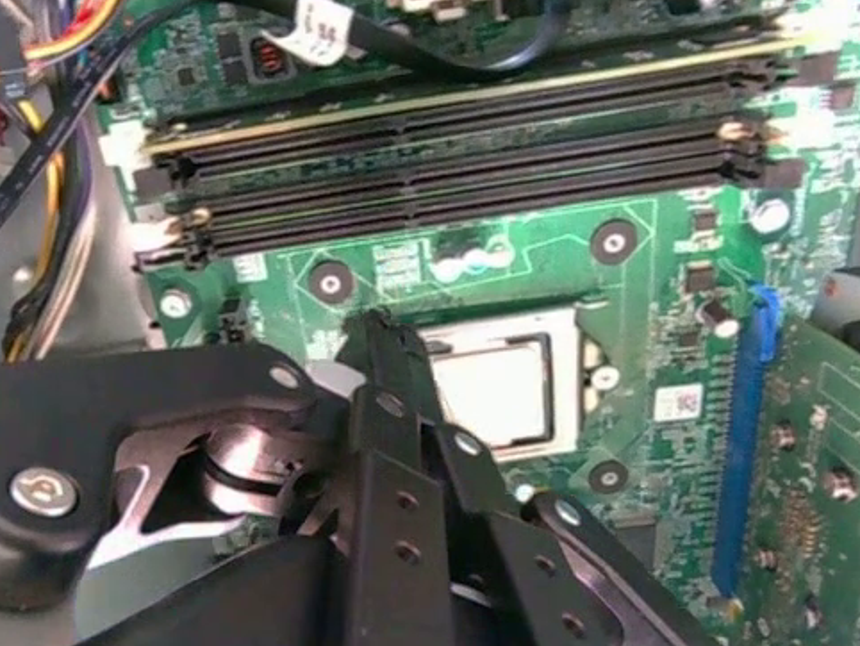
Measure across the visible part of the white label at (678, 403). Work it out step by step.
True size: about 1.4 cm
Opposite edges: (655, 403), (702, 403)
Size in pixels = 702 - 655 = 47 px
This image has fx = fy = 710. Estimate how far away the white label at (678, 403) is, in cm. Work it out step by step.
Distance from the camera = focal length * true size / size in pixels = 710 * 1.4 / 47 = 21.1 cm
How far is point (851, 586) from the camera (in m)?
0.17
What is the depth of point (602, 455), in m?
0.22
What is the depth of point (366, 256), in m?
0.19
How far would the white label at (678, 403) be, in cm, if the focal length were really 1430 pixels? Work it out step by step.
Distance from the camera = focal length * true size / size in pixels = 1430 * 1.4 / 47 = 42.6 cm
